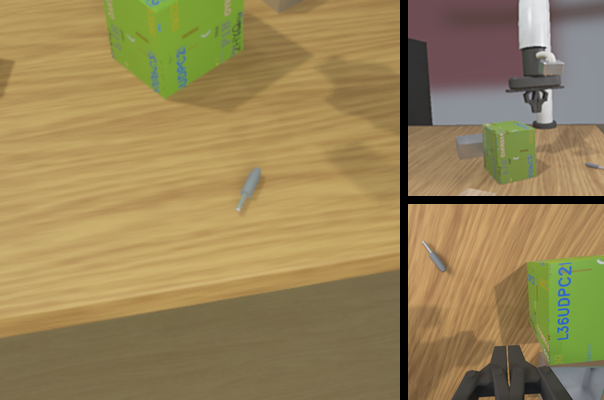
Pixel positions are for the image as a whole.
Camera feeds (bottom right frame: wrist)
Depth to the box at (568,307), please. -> The box at (568,307) lies at roughly 11.0 centimeters from the camera.
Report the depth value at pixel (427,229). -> Pixel (427,229) lies at roughly 17.7 centimeters from the camera.
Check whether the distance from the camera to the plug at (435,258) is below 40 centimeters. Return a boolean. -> true
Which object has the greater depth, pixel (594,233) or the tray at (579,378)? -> Of the pair pixel (594,233) and the tray at (579,378), the one farther out is the tray at (579,378).
